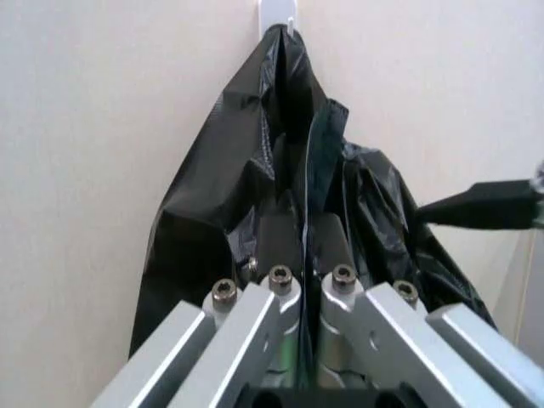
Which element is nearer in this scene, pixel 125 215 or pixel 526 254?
pixel 125 215

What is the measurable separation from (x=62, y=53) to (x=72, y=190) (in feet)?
0.353

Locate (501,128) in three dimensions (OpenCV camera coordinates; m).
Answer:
(0.452, -0.115, 0.538)

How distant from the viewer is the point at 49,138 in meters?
0.287

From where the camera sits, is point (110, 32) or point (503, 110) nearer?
point (110, 32)

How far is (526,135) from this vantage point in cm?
56.8

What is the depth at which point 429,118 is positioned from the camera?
1.541 ft

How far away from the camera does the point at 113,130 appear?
0.307m

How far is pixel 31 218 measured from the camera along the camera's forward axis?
0.961ft

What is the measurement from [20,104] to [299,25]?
1.054 ft

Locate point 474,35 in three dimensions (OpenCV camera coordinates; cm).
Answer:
(35.4, -22.4, 47.6)

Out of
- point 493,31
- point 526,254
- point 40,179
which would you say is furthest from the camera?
point 526,254

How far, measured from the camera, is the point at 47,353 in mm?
320

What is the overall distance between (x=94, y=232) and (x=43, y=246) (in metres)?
0.051

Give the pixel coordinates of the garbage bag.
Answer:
(255, 178)

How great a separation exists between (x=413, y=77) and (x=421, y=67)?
0.063ft

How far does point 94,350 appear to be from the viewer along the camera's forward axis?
338 mm

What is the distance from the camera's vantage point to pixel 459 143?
1.655 feet
